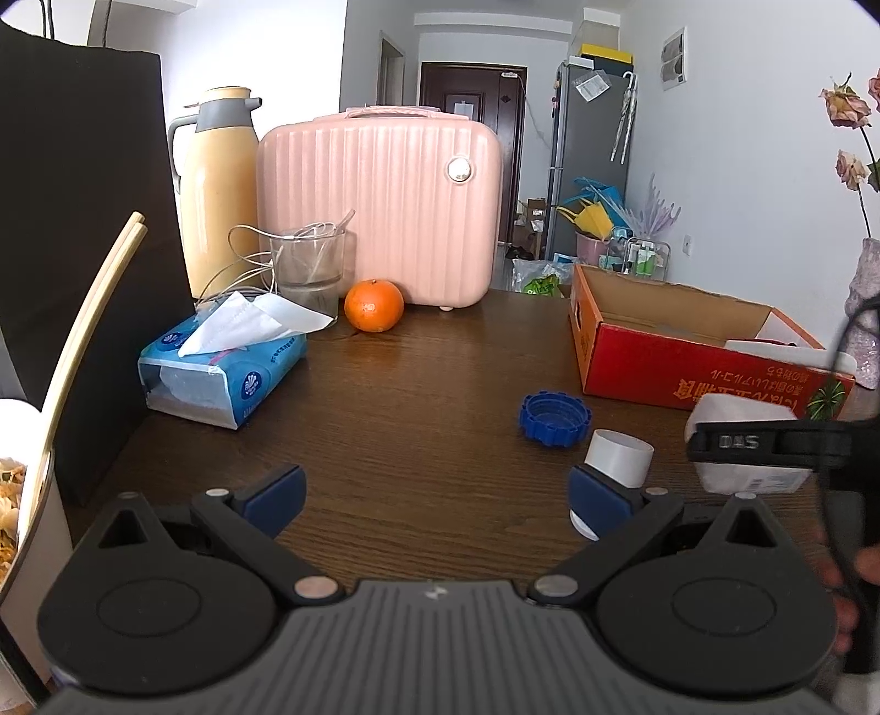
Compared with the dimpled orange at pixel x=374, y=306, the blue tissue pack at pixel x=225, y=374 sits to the left in the photo.
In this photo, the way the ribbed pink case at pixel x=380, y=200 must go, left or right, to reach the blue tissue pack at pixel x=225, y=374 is left.
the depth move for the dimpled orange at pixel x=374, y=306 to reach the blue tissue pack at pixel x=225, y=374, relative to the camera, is closer
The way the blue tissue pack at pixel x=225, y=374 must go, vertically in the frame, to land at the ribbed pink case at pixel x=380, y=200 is up.
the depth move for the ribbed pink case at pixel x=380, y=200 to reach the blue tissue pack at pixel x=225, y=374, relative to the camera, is closer
